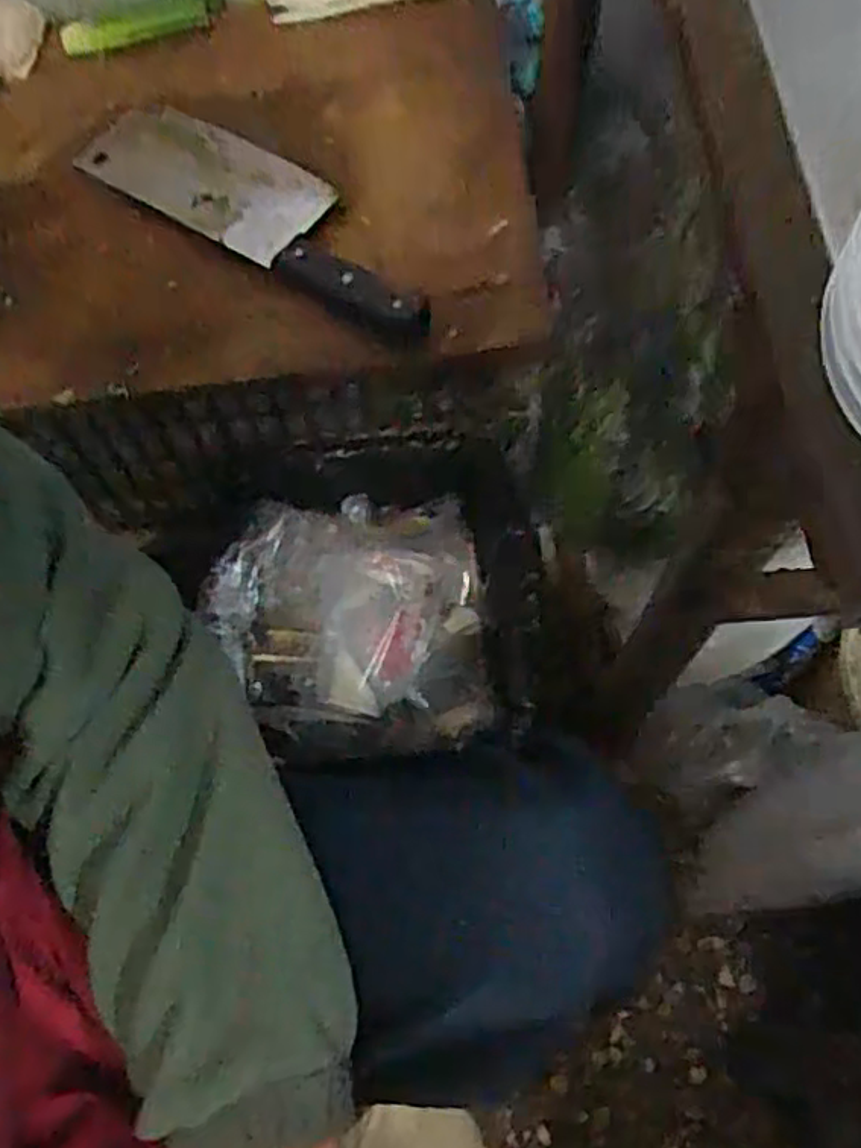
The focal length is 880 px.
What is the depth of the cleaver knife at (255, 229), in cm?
60.4
